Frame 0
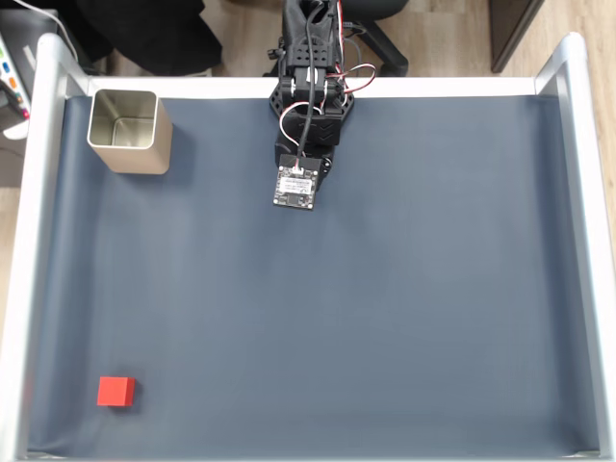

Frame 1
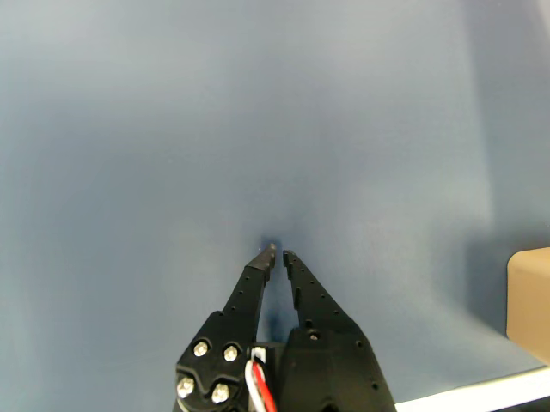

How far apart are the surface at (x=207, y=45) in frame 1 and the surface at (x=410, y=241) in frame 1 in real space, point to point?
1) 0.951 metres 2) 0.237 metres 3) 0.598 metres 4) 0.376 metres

2)

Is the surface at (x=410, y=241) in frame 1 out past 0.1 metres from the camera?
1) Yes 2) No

1)

